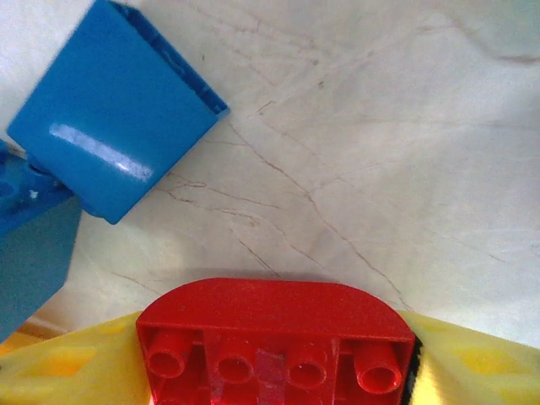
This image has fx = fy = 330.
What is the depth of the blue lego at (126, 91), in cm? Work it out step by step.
Physical size ~ 4.0 cm
Opposite edges: (48, 169), (172, 46)
Size in the image = sqrt((172 - 48)**2 + (169 - 46)**2) = 175 px
Distance from the camera = focal length * physical size / size in the image = 330 * 4.0 / 175 = 7.5 cm
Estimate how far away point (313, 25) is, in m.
0.07
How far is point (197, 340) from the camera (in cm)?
7.9
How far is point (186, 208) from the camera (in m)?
0.09
